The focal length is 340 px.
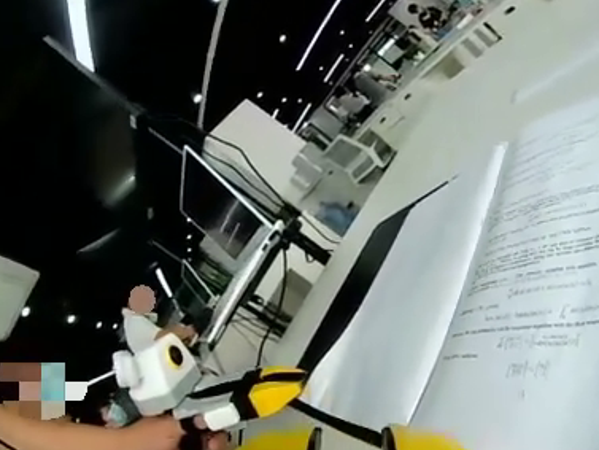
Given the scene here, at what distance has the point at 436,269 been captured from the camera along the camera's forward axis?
0.269m

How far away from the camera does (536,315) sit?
133mm

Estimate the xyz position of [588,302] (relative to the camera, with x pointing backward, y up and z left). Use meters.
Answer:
(-0.106, -0.029, -0.129)

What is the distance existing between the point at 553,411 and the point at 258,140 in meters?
4.932

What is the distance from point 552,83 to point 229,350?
1915 millimetres

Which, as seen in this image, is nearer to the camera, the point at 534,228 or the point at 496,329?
the point at 496,329

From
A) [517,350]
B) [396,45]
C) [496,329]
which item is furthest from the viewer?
[396,45]

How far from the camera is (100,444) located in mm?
267

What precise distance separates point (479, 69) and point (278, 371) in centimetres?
86.5

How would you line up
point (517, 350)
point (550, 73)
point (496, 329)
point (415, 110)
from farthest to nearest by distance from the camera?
point (415, 110)
point (550, 73)
point (496, 329)
point (517, 350)

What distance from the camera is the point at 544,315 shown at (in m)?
0.127

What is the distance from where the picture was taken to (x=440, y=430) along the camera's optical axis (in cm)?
13.7

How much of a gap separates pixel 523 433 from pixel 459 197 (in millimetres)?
270

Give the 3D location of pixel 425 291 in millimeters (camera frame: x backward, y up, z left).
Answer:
(-260, -54, -104)

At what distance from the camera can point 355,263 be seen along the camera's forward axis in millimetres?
525

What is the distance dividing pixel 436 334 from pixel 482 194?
0.486 feet

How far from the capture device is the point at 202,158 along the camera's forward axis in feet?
2.077

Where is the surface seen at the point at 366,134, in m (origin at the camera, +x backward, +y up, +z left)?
(-3.307, 0.941, -0.652)

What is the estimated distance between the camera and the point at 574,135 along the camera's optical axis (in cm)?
19.2

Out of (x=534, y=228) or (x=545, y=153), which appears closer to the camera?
(x=534, y=228)

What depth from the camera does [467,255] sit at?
233 millimetres

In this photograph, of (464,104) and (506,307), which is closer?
(506,307)

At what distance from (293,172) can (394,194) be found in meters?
4.113
